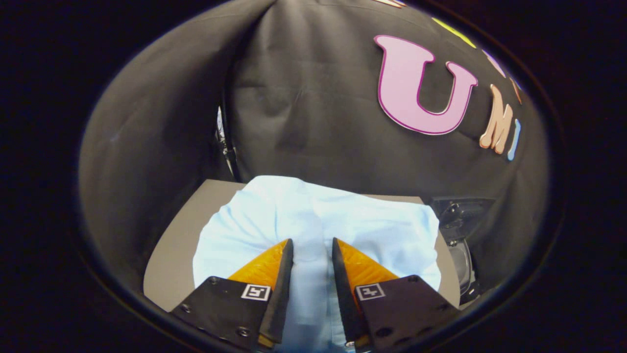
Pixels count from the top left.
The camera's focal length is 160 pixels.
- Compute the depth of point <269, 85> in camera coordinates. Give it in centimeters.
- 26.3 centimeters
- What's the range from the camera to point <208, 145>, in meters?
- 0.255 meters
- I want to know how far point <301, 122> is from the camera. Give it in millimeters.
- 347 millimeters
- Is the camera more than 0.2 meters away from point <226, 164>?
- yes
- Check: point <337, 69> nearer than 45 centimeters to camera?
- yes
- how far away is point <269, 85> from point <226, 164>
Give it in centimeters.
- 23.4 centimeters
